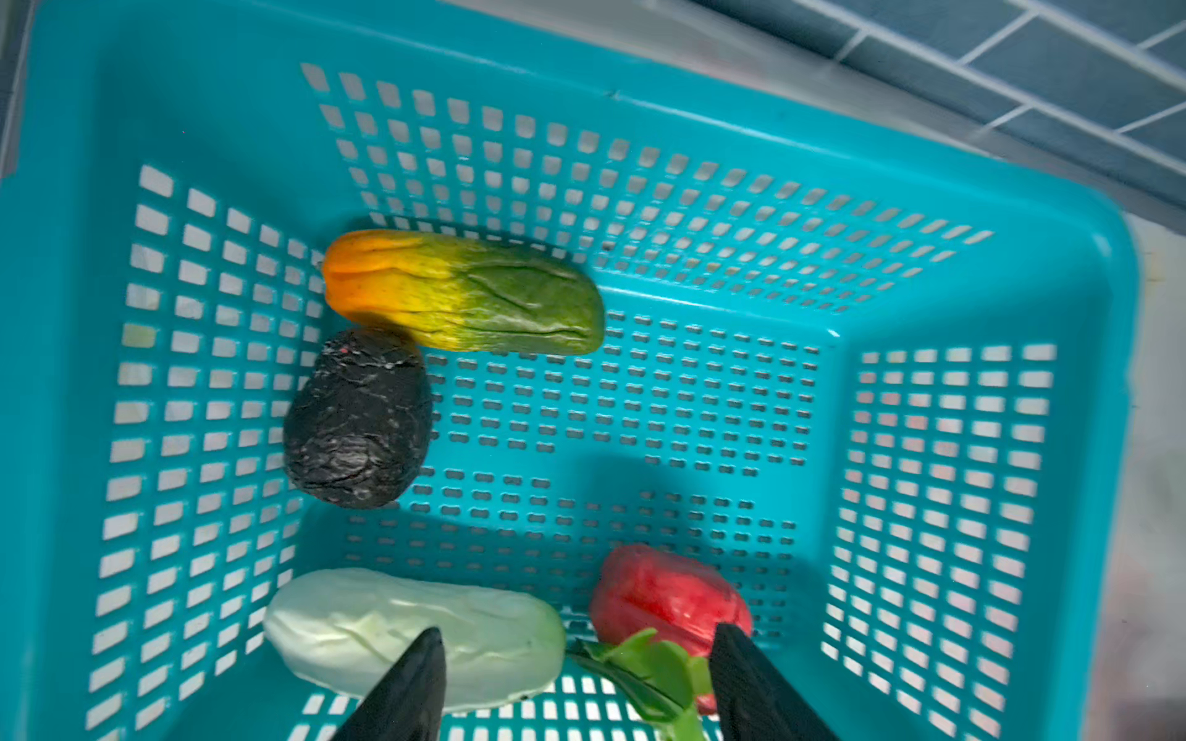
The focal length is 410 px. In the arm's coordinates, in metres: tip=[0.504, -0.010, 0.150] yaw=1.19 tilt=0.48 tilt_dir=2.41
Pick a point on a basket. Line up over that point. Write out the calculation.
Basket: at (160, 96)
Going straight down, the gripper lands at: (530, 500)
Offset right in the picture: about -0.113 m
Offset up in the picture: about 0.137 m
Picture right, in the arm's axes = (cos(yaw), sin(yaw)) = (cos(1.19), sin(1.19)) = (0.372, 0.928)
Picture up, in the arm's axes = (-sin(yaw), cos(yaw)) = (-0.928, 0.372)
Move = offset right * picture right + offset up * picture up = -0.113 * (0.372, 0.928) + 0.137 * (-0.928, 0.372) = (-0.169, -0.054) m
New position = tip + move = (0.504, -0.010) + (-0.169, -0.054) = (0.335, -0.064) m
Length of the move = sqrt((-0.169)^2 + (-0.054)^2) = 0.177 m
Lined up already (within 0.02 m)? 0.177 >= 0.02, so no
